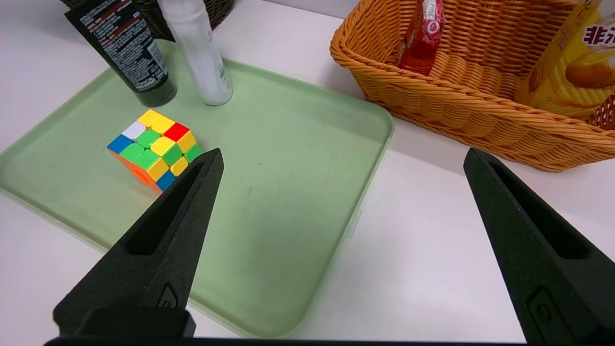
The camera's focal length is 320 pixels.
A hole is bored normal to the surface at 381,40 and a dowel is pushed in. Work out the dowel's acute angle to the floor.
18°
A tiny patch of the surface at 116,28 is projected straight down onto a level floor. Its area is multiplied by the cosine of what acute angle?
77°
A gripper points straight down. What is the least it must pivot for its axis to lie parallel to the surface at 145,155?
87°
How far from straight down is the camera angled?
36°
